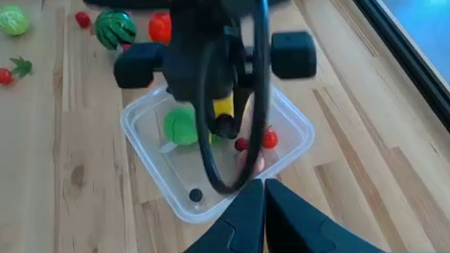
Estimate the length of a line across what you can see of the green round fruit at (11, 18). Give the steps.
True size ≈ 4.6 cm
Endpoints: (11, 6), (11, 34)
Size in the image = 34 − 6 = 28 px
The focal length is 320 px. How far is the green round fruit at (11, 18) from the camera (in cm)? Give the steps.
Distance from the camera = focal length × true size / size in the image = 320 × 4.6 / 28 = 52.6 cm
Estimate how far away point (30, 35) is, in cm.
52.0
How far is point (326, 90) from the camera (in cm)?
44.0
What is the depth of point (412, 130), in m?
0.404
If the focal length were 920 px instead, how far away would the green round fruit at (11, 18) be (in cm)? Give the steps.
Distance from the camera = focal length × true size / size in the image = 920 × 4.6 / 28 = 151.1 cm
